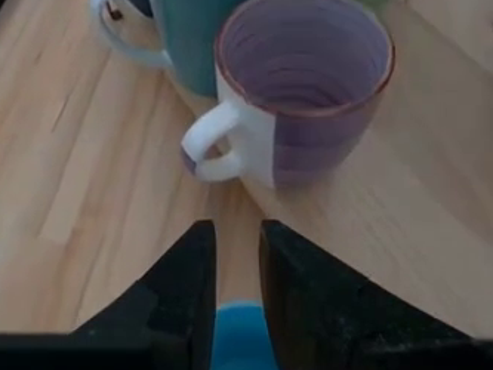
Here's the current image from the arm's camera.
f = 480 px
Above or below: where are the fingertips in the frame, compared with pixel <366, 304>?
above

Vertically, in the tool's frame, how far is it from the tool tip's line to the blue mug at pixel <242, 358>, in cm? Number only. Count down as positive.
15.6

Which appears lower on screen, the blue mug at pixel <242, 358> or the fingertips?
the blue mug at pixel <242, 358>

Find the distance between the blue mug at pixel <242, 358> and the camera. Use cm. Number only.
29.1

